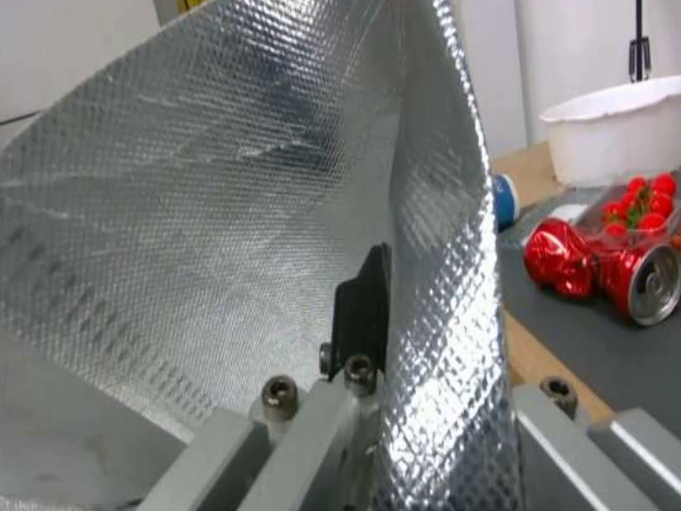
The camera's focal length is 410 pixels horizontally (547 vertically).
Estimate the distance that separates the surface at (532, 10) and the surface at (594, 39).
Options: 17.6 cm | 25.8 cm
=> 25.8 cm
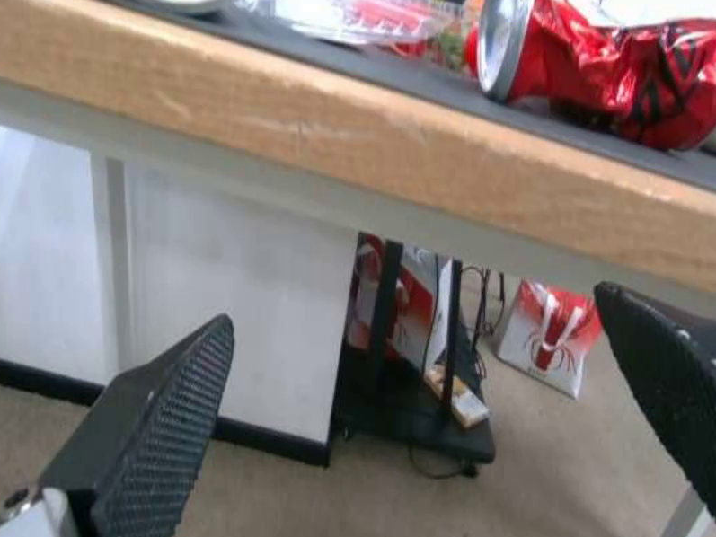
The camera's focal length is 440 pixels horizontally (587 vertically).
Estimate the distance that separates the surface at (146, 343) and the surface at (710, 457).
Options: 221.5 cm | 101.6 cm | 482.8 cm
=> 101.6 cm
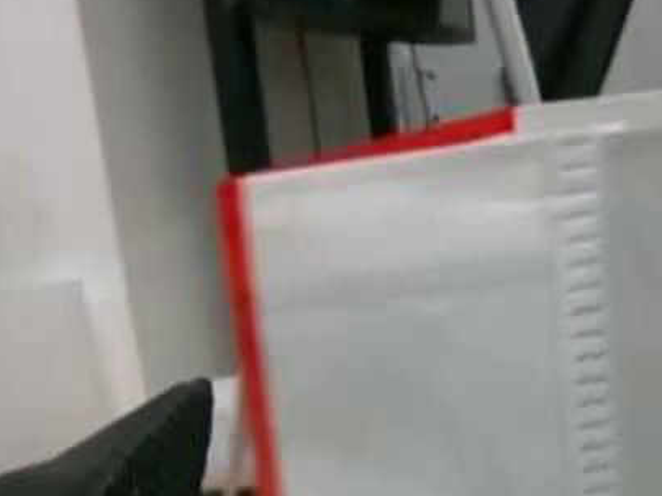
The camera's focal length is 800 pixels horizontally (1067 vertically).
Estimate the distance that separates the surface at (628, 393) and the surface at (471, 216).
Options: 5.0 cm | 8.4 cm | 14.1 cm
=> 5.0 cm
